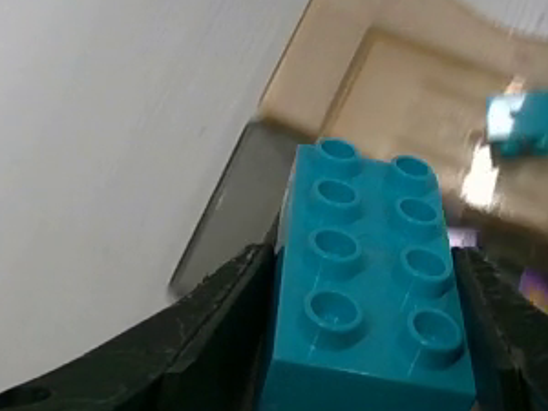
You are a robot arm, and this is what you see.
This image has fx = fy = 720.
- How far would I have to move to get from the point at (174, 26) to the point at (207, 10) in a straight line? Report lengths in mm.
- Straight line: 20 mm.
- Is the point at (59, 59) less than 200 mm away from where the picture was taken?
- No
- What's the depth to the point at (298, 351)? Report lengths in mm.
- Roughly 106 mm.
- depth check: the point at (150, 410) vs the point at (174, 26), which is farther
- The point at (174, 26) is further away.
